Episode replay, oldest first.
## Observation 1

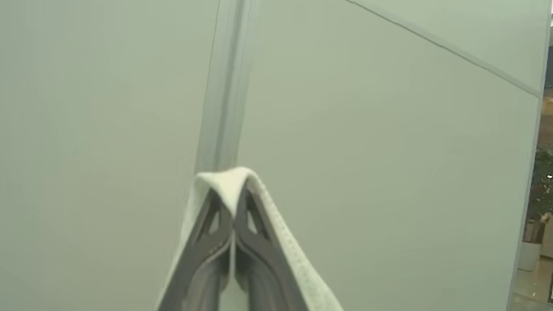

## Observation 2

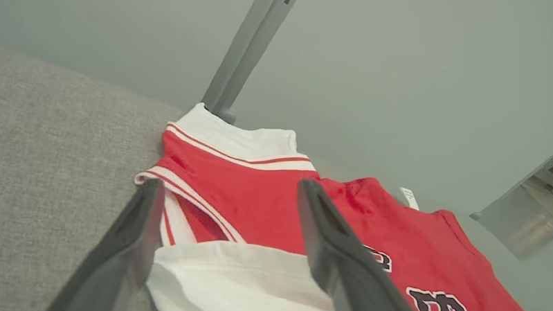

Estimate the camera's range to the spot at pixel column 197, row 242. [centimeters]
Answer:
19.3 centimetres
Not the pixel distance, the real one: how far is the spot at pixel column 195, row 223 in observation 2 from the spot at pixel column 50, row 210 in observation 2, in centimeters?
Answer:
8.2 centimetres
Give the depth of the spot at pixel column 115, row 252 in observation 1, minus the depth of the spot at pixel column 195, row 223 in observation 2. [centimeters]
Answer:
23.7 centimetres
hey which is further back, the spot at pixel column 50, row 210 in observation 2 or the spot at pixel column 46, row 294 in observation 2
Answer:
the spot at pixel column 50, row 210 in observation 2
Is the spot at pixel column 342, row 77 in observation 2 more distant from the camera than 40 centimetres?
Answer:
yes
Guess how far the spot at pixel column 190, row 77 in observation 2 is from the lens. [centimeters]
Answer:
61.9 centimetres
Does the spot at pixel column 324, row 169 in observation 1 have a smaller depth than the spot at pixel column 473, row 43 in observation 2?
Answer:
yes
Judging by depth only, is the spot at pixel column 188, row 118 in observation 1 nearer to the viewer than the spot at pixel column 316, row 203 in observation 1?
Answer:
yes
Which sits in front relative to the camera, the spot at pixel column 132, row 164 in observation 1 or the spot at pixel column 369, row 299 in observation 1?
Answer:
the spot at pixel column 132, row 164 in observation 1
